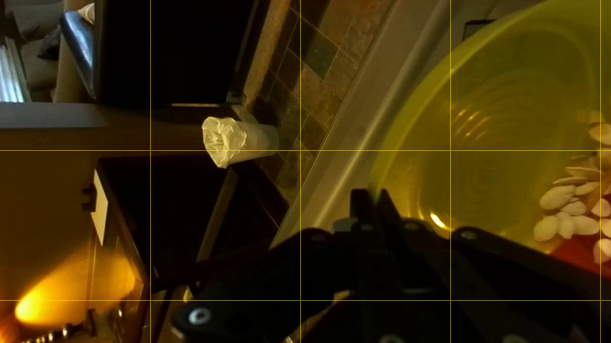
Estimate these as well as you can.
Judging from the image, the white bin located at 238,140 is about 38cm long.
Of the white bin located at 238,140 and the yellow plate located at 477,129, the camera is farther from the white bin.
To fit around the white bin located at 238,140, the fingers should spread 20cm.
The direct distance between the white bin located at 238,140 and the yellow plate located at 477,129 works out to 153cm.
